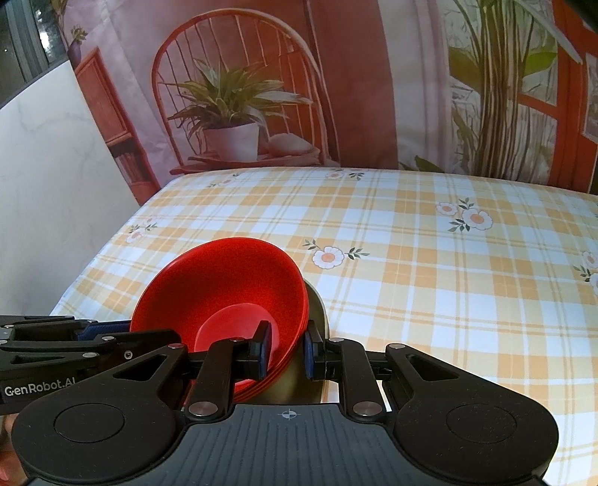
Question: Am I right that the spot at <516, 194> is closer to the camera than the spot at <135, 400>, or not? Format: JSON
Answer: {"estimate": false}

Question: How far is the spot at <353, 290> from me, looking through this camera (meters)? Format: JSON
Answer: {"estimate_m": 0.242}

Question: How much further from the lens than the spot at <375, 193> is the spot at <123, 245> (meters)? Format: JSON
Answer: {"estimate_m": 0.067}

Question: closer one? the spot at <372, 381> / the spot at <206, 301>
Format: JSON
Answer: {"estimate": "spot at <372, 381>"}

Question: Distance of the spot at <372, 381> relative to the spot at <206, 301> (meters)? Format: JSON
Answer: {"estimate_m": 0.153}

